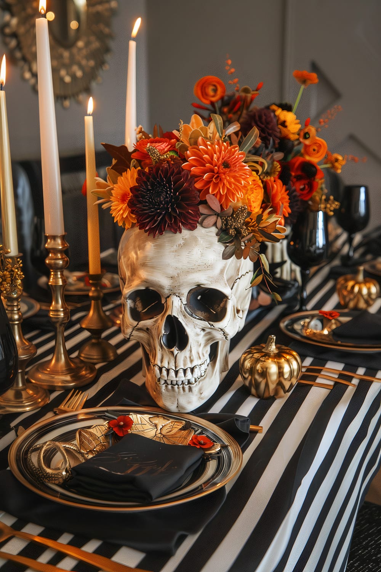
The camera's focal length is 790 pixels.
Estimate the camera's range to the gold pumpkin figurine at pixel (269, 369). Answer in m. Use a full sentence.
The estimated depth of the gold pumpkin figurine at pixel (269, 369) from the camera is 1.154 metres.
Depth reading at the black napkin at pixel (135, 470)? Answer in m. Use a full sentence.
The scene depth at the black napkin at pixel (135, 470) is 0.906 metres.
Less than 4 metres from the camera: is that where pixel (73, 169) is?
yes
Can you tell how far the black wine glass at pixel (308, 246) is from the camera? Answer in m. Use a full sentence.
Measured from the camera, the black wine glass at pixel (308, 246) is 1.455 metres away.
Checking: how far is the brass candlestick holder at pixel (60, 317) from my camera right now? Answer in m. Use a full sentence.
The brass candlestick holder at pixel (60, 317) appears at a camera distance of 1.155 metres.
